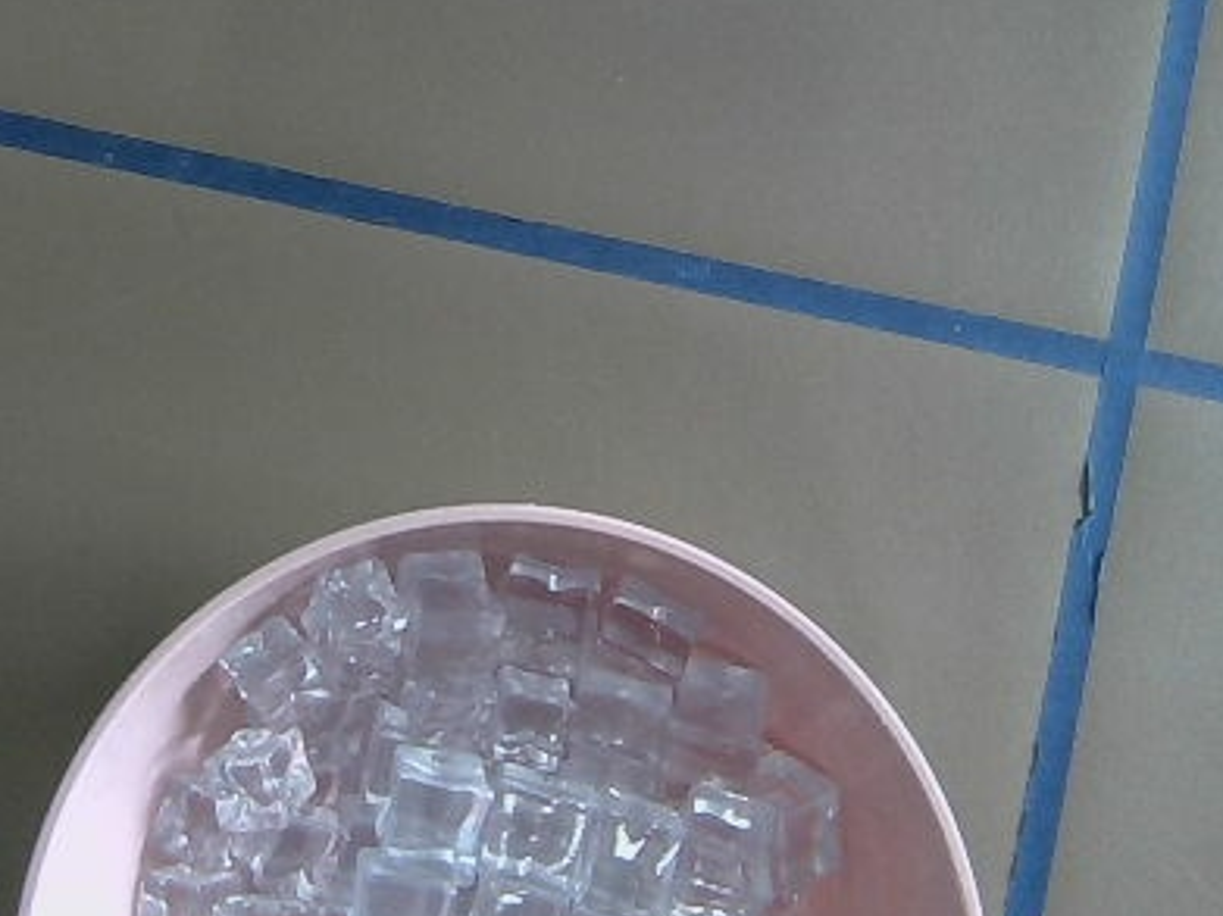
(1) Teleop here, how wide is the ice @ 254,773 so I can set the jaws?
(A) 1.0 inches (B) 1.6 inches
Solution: (A) 1.0 inches
